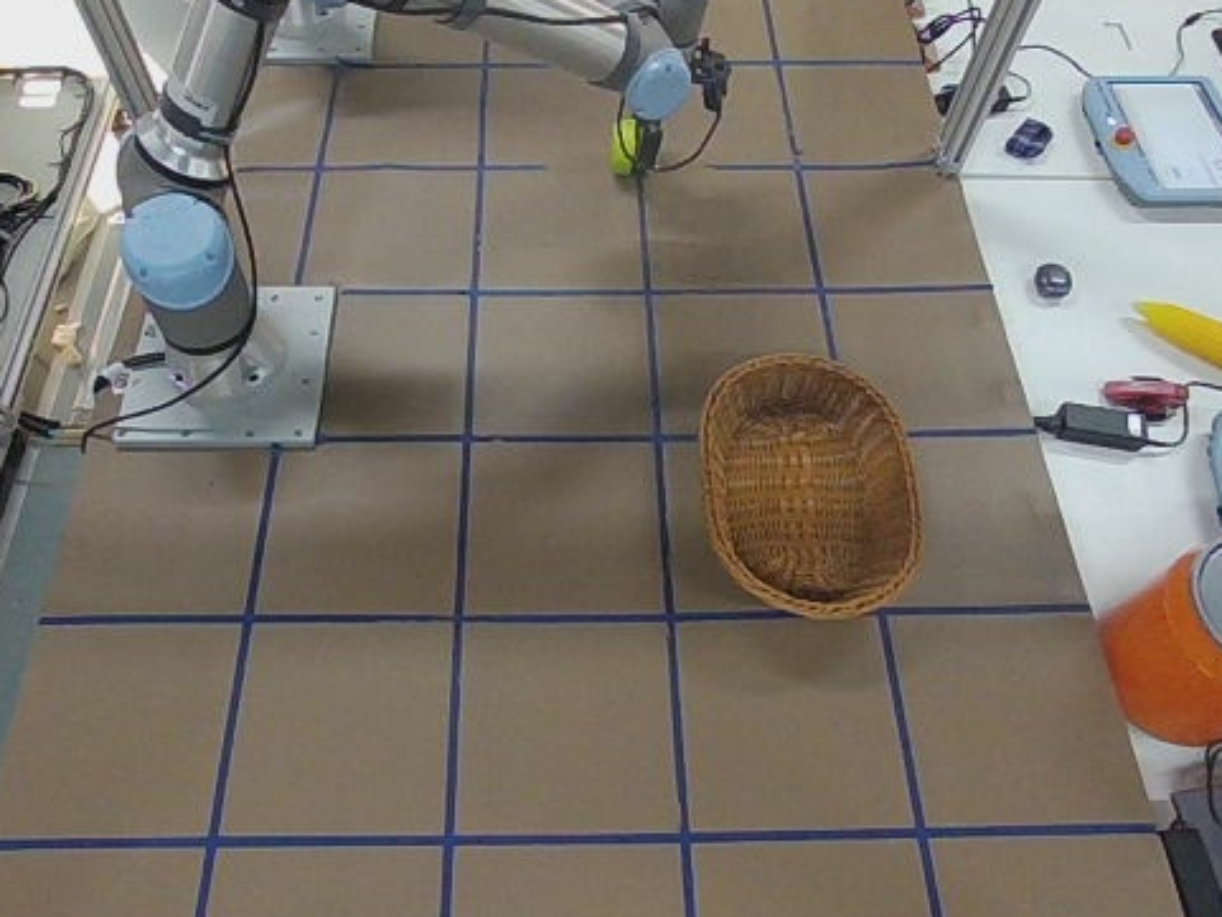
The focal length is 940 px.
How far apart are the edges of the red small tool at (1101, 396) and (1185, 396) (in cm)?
10.2
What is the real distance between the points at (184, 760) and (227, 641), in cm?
13.4
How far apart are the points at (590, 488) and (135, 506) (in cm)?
55.0
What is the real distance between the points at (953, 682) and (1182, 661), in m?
0.215
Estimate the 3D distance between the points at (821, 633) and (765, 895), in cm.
28.6
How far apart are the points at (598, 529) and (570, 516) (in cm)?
3.7
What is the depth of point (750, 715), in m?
1.004
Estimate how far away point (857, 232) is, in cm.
134.7
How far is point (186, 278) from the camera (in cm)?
102.4
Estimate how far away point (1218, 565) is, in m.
0.946
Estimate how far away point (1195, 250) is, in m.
1.431
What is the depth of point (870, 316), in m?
1.273
